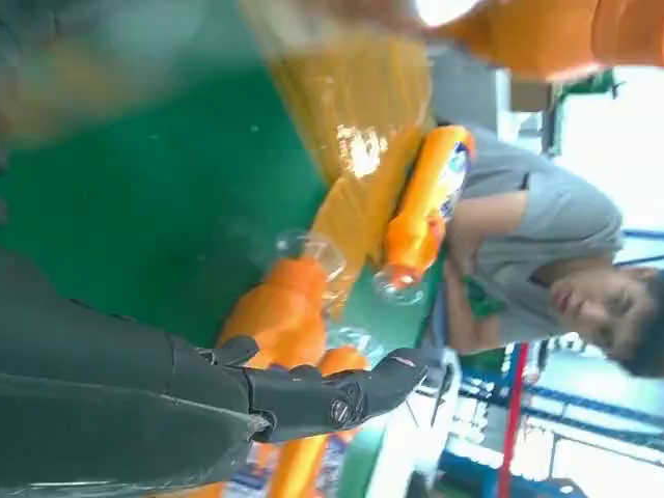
point (261, 280) depth from viewpoint: 15.6 inches
more distant: point (37, 241) or point (596, 217): point (596, 217)
farther target (point (399, 337), point (219, 251)): point (399, 337)
